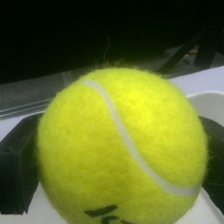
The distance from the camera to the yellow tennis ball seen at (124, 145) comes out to 2.4 inches.
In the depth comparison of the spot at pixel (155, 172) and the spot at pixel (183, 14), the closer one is the spot at pixel (155, 172).
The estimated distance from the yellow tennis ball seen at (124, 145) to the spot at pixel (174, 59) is 55.7 inches.
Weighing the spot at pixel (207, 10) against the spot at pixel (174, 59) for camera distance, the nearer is the spot at pixel (207, 10).
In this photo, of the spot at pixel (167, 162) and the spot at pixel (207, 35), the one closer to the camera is the spot at pixel (167, 162).
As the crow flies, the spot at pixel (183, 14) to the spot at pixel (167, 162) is 49.7 inches.
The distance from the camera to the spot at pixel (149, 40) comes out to 48.3 inches.
